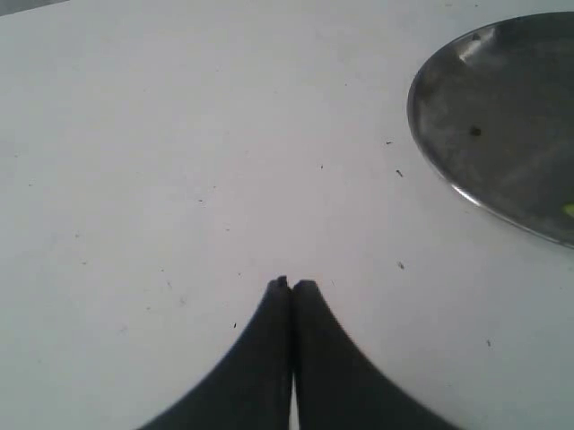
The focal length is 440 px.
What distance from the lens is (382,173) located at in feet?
0.998

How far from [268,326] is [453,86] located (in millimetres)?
309

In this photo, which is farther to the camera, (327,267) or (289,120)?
(289,120)

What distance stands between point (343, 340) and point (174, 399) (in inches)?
6.29

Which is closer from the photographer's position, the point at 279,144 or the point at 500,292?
the point at 500,292

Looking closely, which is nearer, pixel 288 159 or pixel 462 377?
pixel 462 377

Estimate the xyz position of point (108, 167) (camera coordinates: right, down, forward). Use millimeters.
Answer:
(-140, -21, 350)

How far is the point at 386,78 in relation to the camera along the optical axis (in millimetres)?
388

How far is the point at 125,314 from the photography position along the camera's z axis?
0.824 feet

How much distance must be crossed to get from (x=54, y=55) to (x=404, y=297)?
48.2 centimetres

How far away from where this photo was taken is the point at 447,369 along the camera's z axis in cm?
20.6

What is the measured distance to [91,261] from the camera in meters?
0.283

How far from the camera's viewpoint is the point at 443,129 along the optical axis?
0.315m

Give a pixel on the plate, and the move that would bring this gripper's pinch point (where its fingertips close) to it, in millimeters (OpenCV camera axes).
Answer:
(502, 107), offset (155, -95, 202)

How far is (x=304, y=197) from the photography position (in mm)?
298

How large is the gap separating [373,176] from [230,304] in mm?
131

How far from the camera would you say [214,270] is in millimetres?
264

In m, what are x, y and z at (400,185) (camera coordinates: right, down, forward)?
(0.076, -0.006, 0.293)
